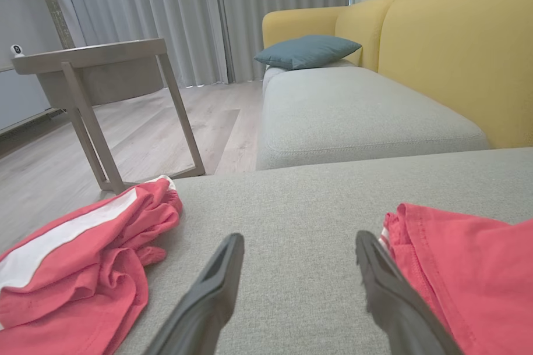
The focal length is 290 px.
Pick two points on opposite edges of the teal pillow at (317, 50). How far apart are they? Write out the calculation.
Real size ≈ 65.0 cm
Opposite edges: (254, 57), (360, 46)
Size in pixels = √((360 - 254)² + (57 - 46)²) = 107 px
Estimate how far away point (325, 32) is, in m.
2.501
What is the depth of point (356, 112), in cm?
74.4
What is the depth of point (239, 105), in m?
2.507
